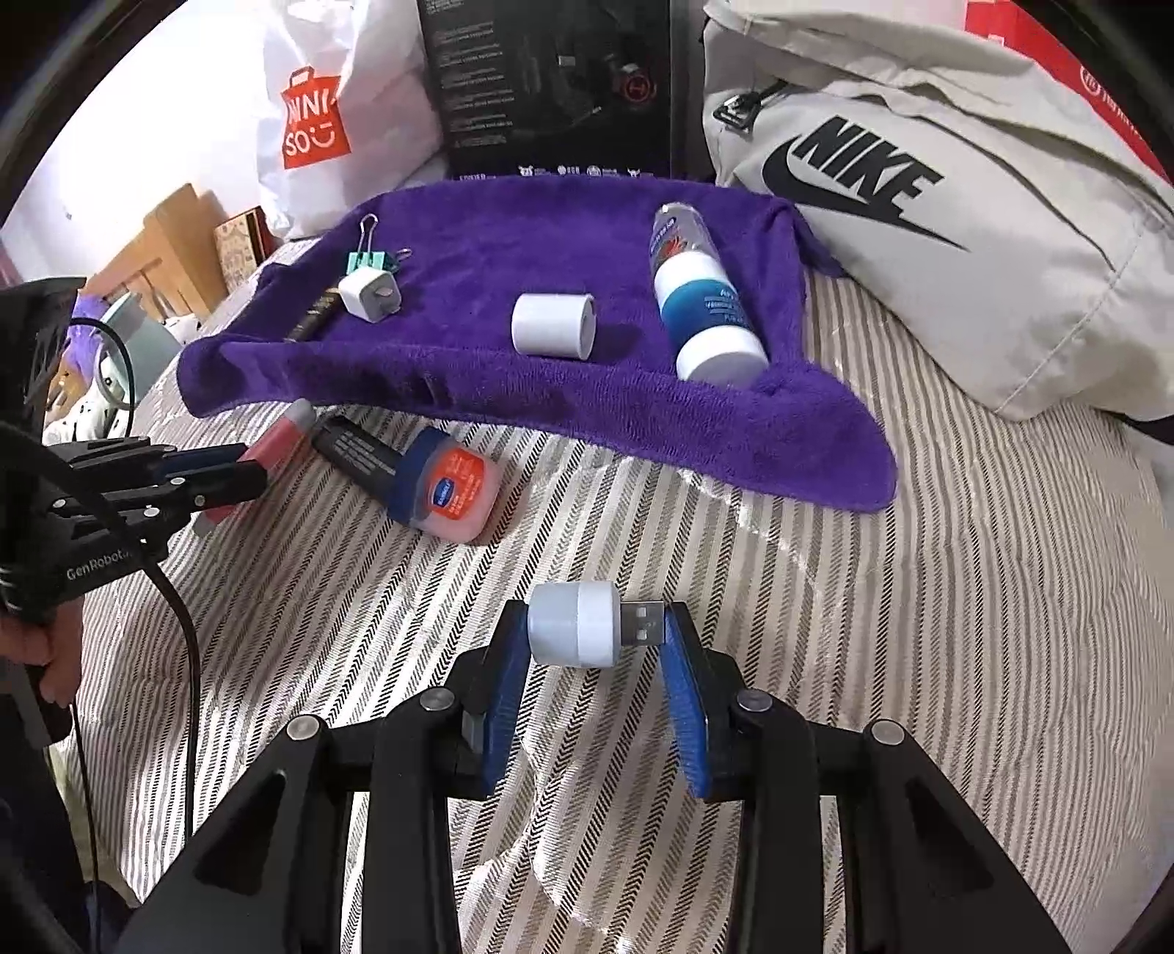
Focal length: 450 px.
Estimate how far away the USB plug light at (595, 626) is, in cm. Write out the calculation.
Real size ~ 2.2 cm
Endpoints: (595, 580), (595, 668)
Apparent size = 668 - 580 = 88 px
Depth = focal length * real size / apparent size = 450 * 2.2 / 88 = 11.3 cm
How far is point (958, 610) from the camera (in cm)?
12.8
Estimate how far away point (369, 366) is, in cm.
17.1
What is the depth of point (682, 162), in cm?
29.5
